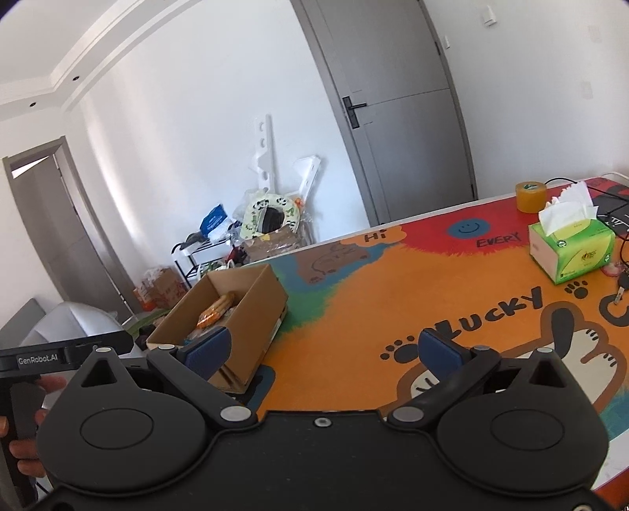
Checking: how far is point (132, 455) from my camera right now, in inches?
Looks like 1.4 in.
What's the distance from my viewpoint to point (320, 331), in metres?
Roughly 0.444 m from the viewpoint.
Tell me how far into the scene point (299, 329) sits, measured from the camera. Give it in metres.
The camera is 0.467 m from point (299, 329).
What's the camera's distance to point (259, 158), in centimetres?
I'd estimate 187.6 cm.
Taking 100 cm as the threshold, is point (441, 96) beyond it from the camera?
yes
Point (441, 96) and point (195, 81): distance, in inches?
I'd say 69.0 in.
